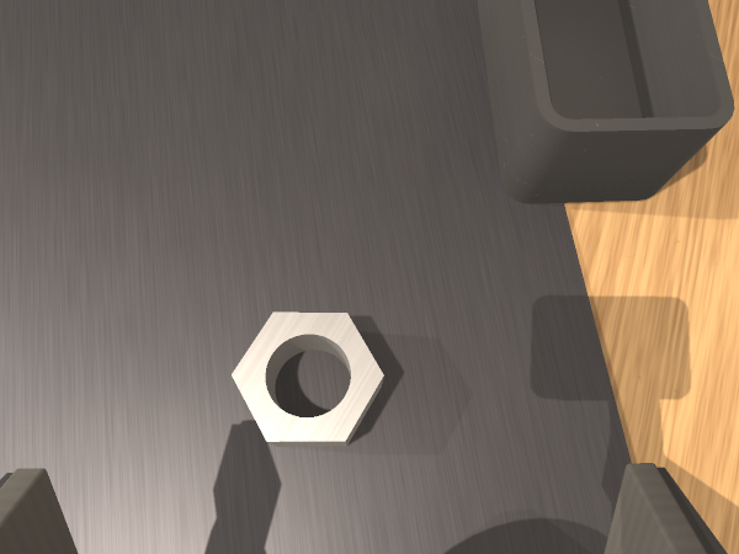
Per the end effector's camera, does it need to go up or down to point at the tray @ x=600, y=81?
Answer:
Go up to aim at the tray @ x=600, y=81.
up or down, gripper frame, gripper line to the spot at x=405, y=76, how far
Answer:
Should be 0.066 meters up.
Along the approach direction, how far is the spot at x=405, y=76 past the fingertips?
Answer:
Roughly 0.160 meters.
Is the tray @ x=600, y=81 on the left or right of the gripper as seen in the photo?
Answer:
Hmm, right.
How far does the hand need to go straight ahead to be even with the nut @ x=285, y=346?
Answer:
Approx. 0.070 meters.
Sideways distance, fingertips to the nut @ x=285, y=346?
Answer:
Probably 0.023 meters left.
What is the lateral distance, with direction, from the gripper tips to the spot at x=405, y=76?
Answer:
It's 0.016 meters right.
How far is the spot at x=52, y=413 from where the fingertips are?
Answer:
The spot at x=52, y=413 is 0.119 meters away.
